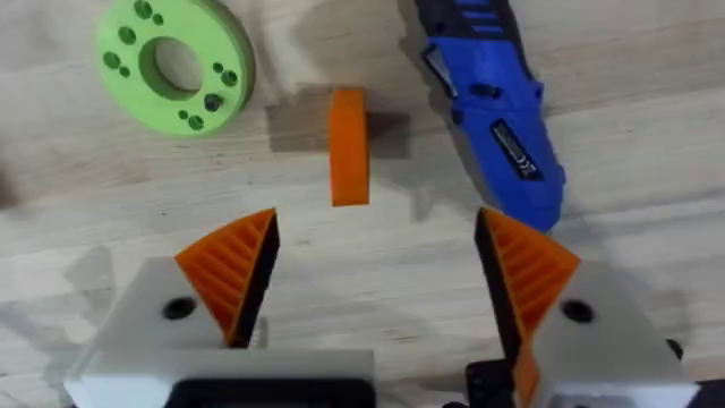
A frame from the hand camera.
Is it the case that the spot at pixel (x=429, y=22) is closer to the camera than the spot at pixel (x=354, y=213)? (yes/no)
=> Yes
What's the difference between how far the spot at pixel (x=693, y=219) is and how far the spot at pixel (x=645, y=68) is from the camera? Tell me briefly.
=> Close to 0.057 m.
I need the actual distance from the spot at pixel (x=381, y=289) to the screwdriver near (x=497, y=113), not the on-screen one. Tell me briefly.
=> I get 0.188 m.
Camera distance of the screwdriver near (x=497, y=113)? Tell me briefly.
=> I'd estimate 0.242 m.
